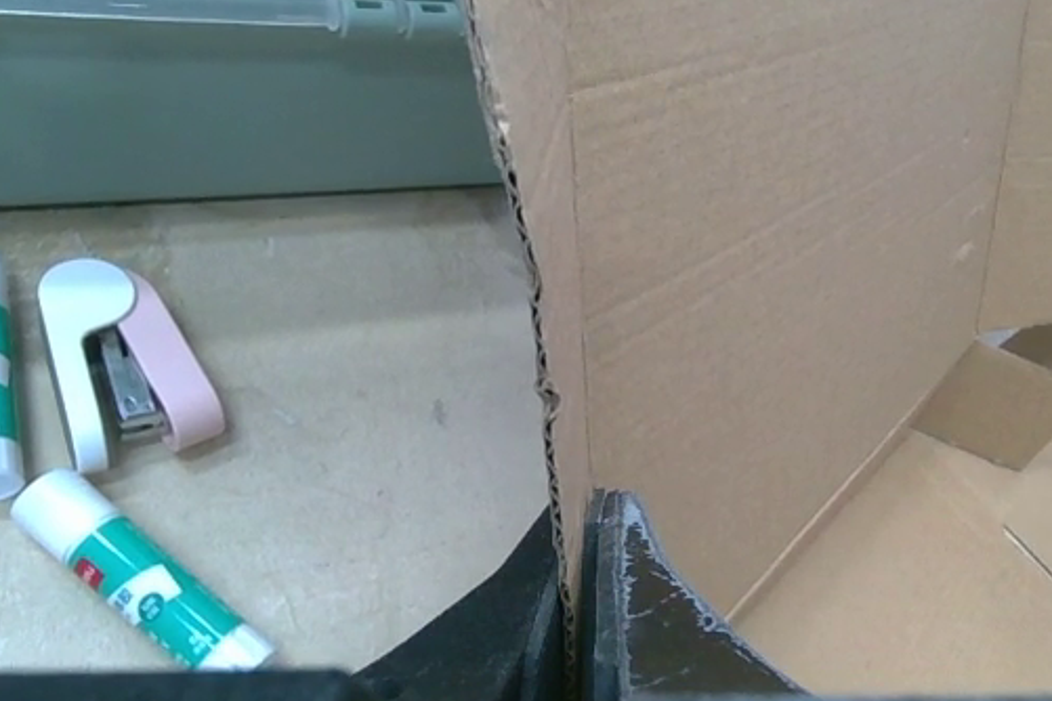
length the pink stapler please
(Unit: m) Tell me briefly. Approximately 0.058 m.
Please determine how far apart the pink stapler at (133, 387) and the paper box at (826, 47) are. (Unit: m) Answer in a sentence. The distance is about 0.223 m.
depth from camera for the paper box
(Unit: m) Tell me briefly. Close to 0.195 m.
